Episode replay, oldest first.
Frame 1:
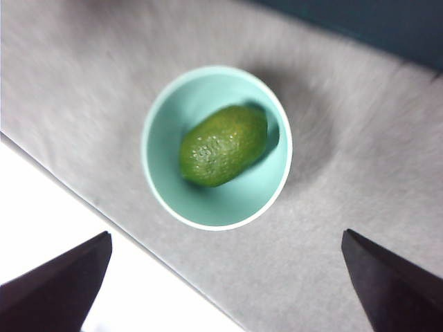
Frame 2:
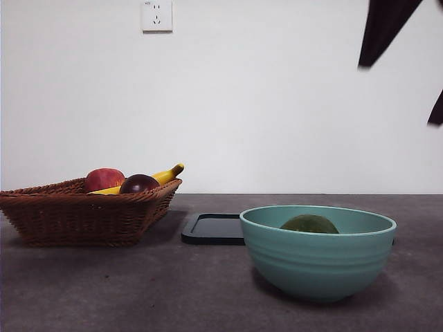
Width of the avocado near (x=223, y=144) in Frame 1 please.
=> around 5.2 cm
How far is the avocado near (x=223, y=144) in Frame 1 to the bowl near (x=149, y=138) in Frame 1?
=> around 6.9 cm
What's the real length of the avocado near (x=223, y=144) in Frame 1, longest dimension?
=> around 8.3 cm
